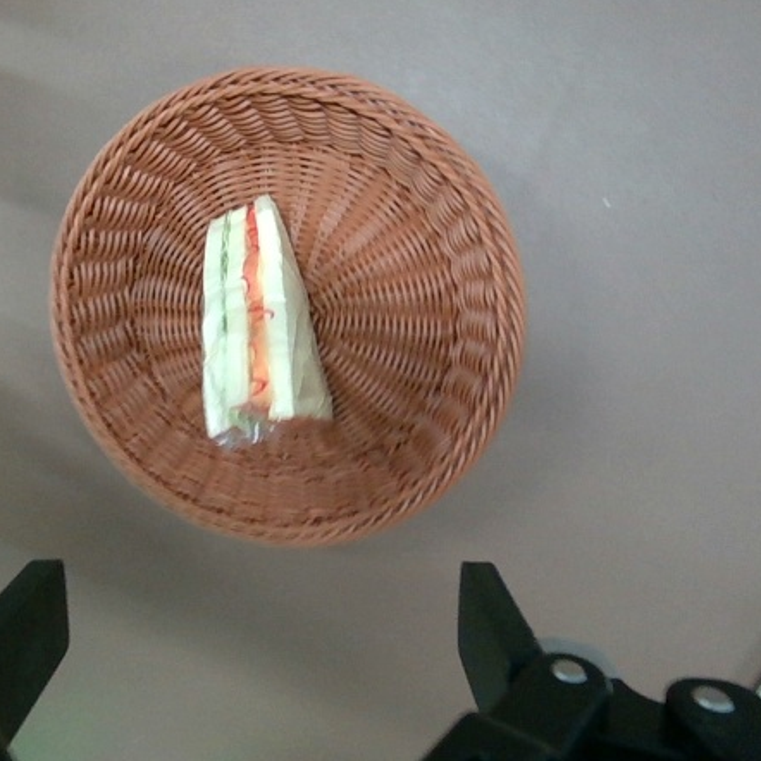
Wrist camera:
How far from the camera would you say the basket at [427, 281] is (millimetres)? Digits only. 427
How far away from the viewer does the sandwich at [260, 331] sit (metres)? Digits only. 0.360
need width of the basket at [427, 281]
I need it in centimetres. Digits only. 29.0
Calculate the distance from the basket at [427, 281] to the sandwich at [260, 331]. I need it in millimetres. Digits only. 125
